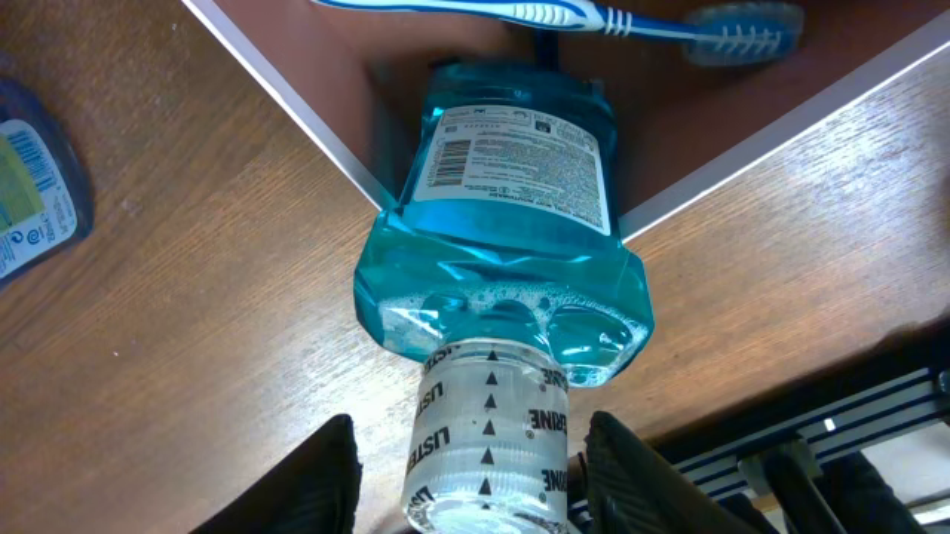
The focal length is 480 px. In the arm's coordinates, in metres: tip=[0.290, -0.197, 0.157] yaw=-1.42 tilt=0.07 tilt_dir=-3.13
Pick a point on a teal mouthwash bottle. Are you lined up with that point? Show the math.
Teal mouthwash bottle: pixel (499, 282)
Going straight down, the gripper lands at: (479, 166)
Offset right in the image ≈ 0.005 m
Offset up in the image ≈ 0.018 m (as if seen from straight overhead; perspective puts the point's pixel below the landing spot)
Image right, in the arm's axes = (cos(yaw), sin(yaw)) = (cos(-1.42), sin(-1.42)) = (0.150, -0.989)
Image up, in the arm's axes = (-sin(yaw), cos(yaw)) = (0.989, 0.150)
Move = offset right × image right + offset up × image up = 0.005 × (0.150, -0.989) + 0.018 × (0.989, 0.150) = (0.019, -0.002) m
Target = tip + move = (0.290, -0.197) + (0.019, -0.002) = (0.309, -0.199) m
Distance to move = √(0.019² + (-0.002)²) = 0.019 m
Lined up (within 0.02 m)? 0.019 < 0.02, so yes
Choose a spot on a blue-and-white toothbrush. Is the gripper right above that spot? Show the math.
Blue-and-white toothbrush: pixel (734, 34)
Going straight down, the gripper lands at: (479, 166)
Offset right in the image ≈ 0.087 m
Offset up in the image ≈ 0.065 m
Image right, in the arm's axes = (cos(yaw), sin(yaw)) = (cos(-1.42), sin(-1.42)) = (0.150, -0.989)
Image up, in the arm's axes = (-sin(yaw), cos(yaw)) = (0.989, 0.150)
Move = offset right × image right + offset up × image up = 0.087 × (0.150, -0.989) + 0.065 × (0.989, 0.150) = (0.077, -0.076) m
Target = tip + move = (0.290, -0.197) + (0.077, -0.076) = (0.367, -0.273) m
Distance to move = √(0.077² + (-0.076)²) = 0.108 m
Lined up (within 0.02 m)? 0.108 ≥ 0.02, so no
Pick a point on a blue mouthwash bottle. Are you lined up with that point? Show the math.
Blue mouthwash bottle: pixel (45, 186)
Going straight down, the gripper lands at: (479, 166)
Offset right in the image ≈ -0.197 m
Offset up in the image ≈ -0.002 m
Image right, in the arm's axes = (cos(yaw), sin(yaw)) = (cos(-1.42), sin(-1.42)) = (0.150, -0.989)
Image up, in the arm's axes = (-sin(yaw), cos(yaw)) = (0.989, 0.150)
Move = offset right × image right + offset up × image up = -0.197 × (0.150, -0.989) + (-0.002) × (0.989, 0.150) = (-0.032, 0.195) m
Target = tip + move = (0.290, -0.197) + (-0.032, 0.195) = (0.258, -0.002) m
Distance to move = √((-0.032)² + 0.195²) = 0.198 m
Lined up (within 0.02 m)? 0.198 ≥ 0.02, so no
